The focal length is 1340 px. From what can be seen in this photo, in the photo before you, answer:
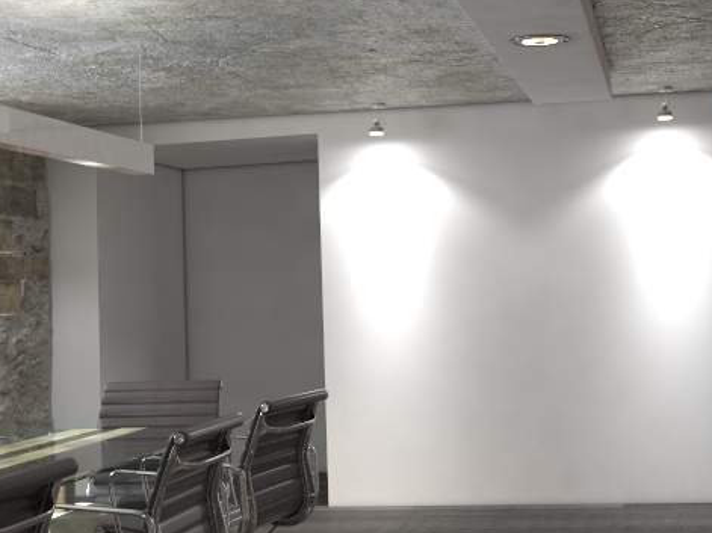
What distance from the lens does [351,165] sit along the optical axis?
289 inches

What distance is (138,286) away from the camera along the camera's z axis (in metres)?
8.22

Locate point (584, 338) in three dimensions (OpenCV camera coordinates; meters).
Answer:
(1.21, 0.38, 7.03)

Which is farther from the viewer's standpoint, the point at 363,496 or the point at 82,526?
the point at 363,496

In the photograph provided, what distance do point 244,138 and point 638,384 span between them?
2.54 metres

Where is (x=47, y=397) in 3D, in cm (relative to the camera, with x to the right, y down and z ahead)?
(-171, 73, 766)

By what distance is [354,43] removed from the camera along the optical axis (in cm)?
536

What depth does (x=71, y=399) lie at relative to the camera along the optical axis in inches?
303

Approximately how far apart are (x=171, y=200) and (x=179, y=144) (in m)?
1.24

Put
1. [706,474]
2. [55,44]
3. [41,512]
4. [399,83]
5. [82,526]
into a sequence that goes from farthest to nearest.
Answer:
1. [706,474]
2. [399,83]
3. [55,44]
4. [82,526]
5. [41,512]

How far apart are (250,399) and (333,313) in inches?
68.6

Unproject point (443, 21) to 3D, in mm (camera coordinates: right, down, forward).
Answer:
(327, -915, 4965)

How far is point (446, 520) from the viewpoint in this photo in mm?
6738

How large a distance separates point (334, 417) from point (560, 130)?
77.7 inches

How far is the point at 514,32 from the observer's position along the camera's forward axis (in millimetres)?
4489

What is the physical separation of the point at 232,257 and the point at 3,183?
2022 mm

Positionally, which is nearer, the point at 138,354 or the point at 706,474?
the point at 706,474

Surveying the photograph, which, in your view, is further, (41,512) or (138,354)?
(138,354)

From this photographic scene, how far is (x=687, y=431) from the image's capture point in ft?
22.7

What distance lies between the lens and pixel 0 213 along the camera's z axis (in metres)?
7.18

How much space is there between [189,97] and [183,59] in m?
1.07

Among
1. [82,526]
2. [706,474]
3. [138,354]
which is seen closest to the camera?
[82,526]

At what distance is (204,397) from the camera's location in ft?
17.1
